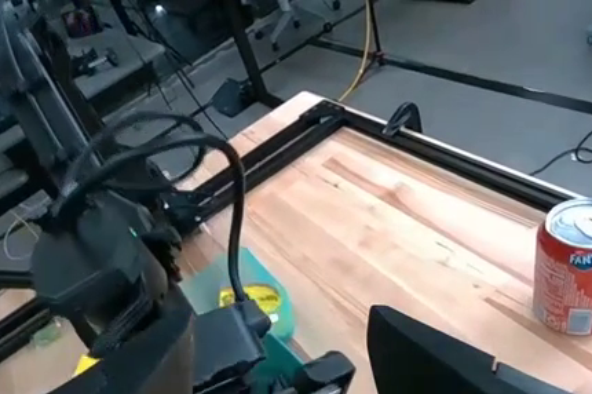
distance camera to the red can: 344 mm.
